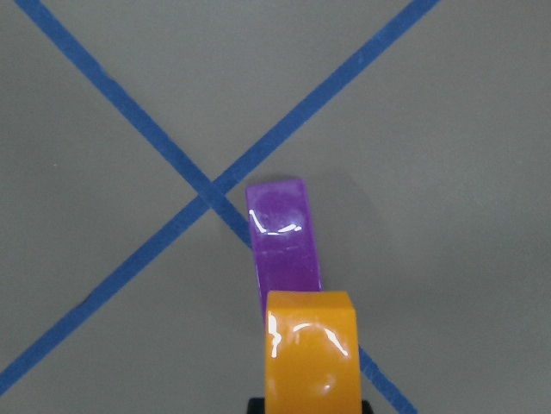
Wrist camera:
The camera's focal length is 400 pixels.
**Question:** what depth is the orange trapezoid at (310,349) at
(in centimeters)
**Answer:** Depth: 14.0 cm.

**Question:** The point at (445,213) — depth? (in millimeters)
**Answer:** Around 227 mm.

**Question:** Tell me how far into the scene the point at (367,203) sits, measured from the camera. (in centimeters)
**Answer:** That's 22.5 cm.

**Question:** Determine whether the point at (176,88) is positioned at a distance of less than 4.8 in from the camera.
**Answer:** No

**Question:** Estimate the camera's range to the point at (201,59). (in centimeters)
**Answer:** Approximately 21.3 cm.

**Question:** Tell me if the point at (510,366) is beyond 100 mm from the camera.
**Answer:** Yes

